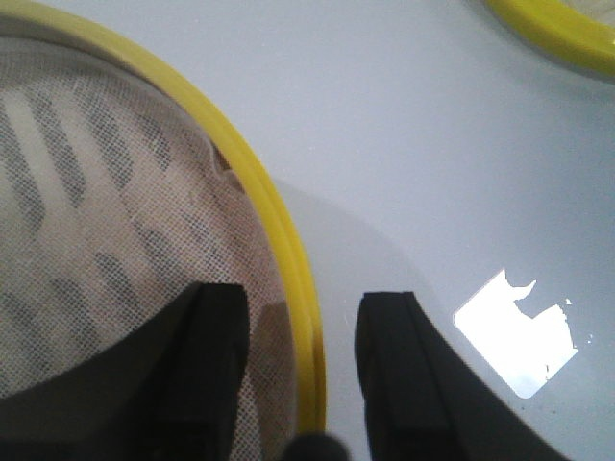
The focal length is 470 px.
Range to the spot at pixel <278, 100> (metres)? Approx. 0.257 meters.
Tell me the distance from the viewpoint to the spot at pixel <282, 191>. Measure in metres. Approx. 0.249 meters.
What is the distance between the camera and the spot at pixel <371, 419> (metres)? Approx. 0.091 meters.
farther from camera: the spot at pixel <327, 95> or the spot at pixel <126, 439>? The spot at pixel <327, 95>.
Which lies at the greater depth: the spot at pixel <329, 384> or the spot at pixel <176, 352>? The spot at pixel <329, 384>.
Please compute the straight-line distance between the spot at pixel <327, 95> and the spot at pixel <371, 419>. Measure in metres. Approx. 0.196 meters.
